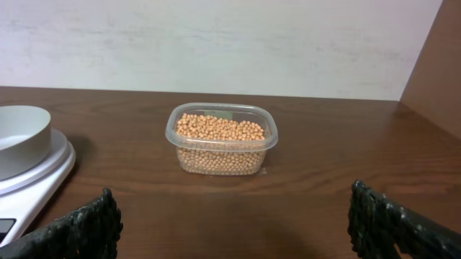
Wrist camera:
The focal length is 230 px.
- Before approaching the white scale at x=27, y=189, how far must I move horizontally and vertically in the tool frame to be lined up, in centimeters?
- left 23.8 cm, down 10.8 cm
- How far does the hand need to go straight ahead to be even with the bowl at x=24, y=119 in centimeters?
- 22.3 cm
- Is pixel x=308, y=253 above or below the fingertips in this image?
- below
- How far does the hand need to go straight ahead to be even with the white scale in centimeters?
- 14.5 cm
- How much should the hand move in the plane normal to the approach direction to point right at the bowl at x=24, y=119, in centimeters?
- left 28.4 cm, down 5.1 cm
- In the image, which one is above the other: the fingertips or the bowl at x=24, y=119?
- the bowl at x=24, y=119
